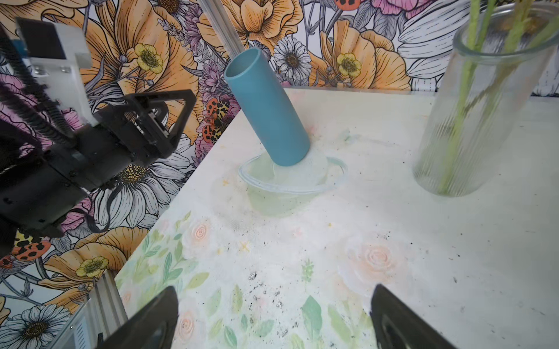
Q: To shift the view from the orange flower seen at 362,62 toward the blue vase seen at 259,92, should the camera pan right or left?
[a] right
[b] left
A: b
Q: Putting the blue vase seen at 259,92 and the orange flower seen at 362,62 in a lunchbox without changing their sideways order in the image, on which side does the orange flower seen at 362,62 end up: right or left?
[a] right
[b] left
A: a
